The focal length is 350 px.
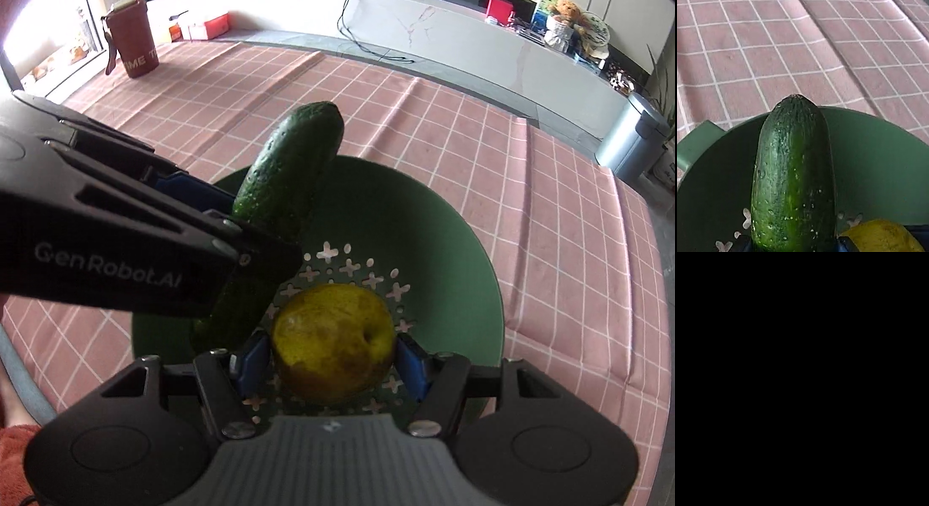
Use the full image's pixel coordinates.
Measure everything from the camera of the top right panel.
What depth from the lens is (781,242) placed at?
127 mm

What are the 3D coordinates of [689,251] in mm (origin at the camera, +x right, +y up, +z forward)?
(-61, -66, 171)

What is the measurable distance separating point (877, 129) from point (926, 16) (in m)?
0.394

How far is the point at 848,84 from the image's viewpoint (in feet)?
1.201

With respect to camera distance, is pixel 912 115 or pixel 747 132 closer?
pixel 747 132

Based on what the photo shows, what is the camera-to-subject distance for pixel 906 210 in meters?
0.245

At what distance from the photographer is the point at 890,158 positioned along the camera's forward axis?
239 mm

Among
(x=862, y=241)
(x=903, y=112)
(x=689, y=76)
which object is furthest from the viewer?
(x=903, y=112)

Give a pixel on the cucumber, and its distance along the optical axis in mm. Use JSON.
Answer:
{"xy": [793, 186], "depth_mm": 126}

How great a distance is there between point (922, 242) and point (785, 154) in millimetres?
114

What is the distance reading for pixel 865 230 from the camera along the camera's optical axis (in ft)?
0.621

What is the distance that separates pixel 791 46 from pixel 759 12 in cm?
7.1

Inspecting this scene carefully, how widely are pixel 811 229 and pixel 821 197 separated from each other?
0.013m

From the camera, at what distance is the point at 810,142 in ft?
0.424

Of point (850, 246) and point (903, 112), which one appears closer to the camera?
point (850, 246)

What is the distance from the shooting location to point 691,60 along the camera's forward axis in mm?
334

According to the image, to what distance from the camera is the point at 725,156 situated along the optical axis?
19.4 cm

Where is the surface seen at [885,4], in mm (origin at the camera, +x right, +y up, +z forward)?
(128, 191, 518)
